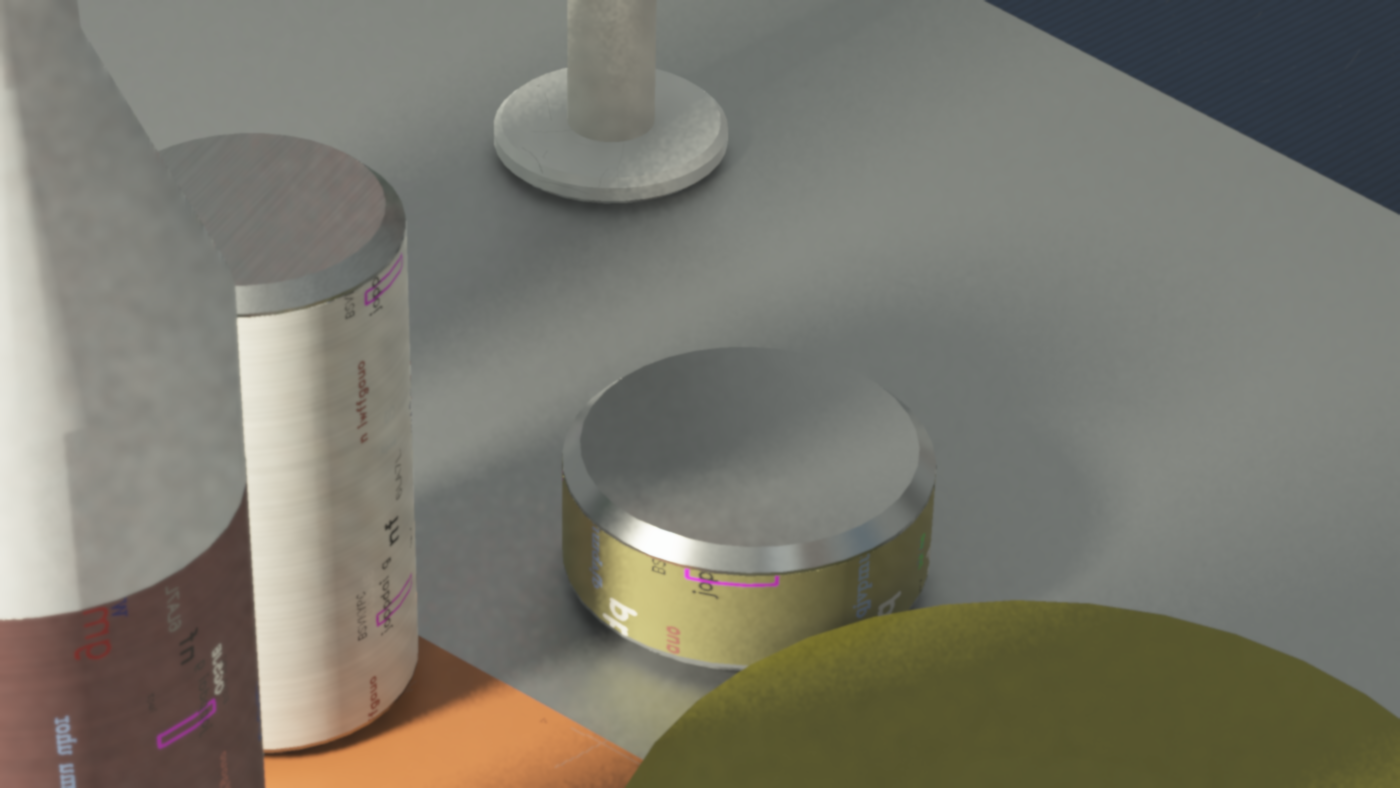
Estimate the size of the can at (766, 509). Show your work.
Actual size ≈ 8.3 cm
Opposite edges: (562, 509), (933, 509)
Size in pixels = 933 − 562 = 371 px
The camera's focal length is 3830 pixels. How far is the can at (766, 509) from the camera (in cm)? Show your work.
Depth = focal length × actual size / size in pixels = 3830 × 8.3 / 371 = 85.7 cm
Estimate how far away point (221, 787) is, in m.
0.673
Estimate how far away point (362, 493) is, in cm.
79.6
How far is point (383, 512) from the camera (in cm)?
80.5
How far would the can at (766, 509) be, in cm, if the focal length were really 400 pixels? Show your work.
Depth = focal length × actual size / size in pixels = 400 × 8.3 / 371 = 8.9 cm
